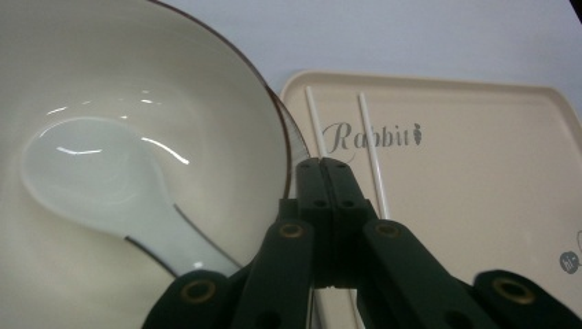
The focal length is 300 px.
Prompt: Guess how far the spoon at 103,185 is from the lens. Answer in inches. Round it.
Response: 5

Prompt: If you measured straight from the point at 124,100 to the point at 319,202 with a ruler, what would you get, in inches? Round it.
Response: 4

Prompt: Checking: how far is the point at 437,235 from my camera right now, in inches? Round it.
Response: 9

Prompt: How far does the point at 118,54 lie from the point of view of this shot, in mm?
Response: 118

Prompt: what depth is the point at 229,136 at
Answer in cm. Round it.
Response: 14

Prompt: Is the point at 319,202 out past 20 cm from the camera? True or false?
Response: False

